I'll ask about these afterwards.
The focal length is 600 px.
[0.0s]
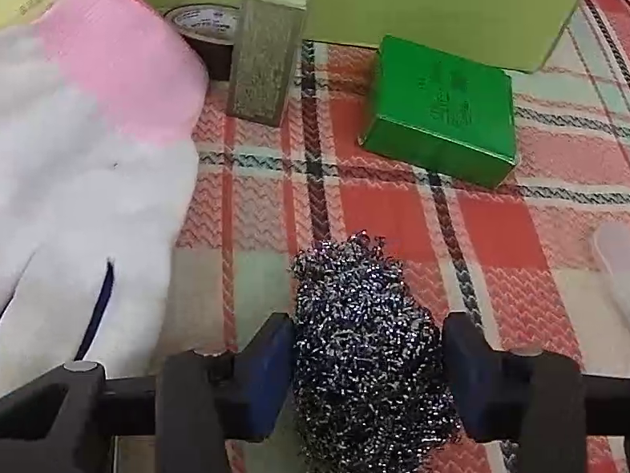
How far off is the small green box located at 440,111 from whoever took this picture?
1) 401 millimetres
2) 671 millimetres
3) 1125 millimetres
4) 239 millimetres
4)
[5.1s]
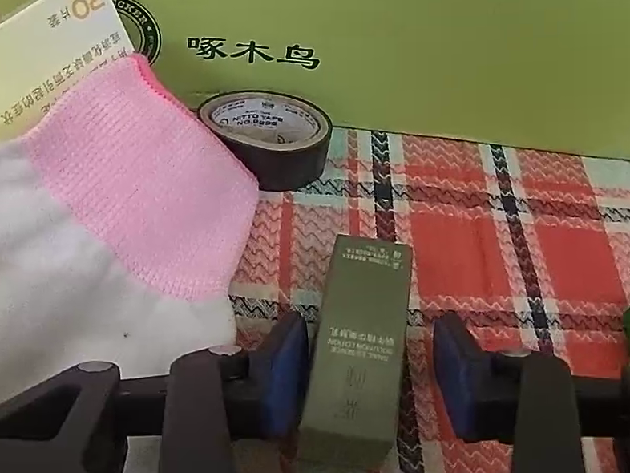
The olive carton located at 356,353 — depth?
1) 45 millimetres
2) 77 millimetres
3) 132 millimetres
3)
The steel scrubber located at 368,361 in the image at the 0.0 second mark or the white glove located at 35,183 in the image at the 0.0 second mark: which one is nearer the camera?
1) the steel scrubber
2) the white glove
1)
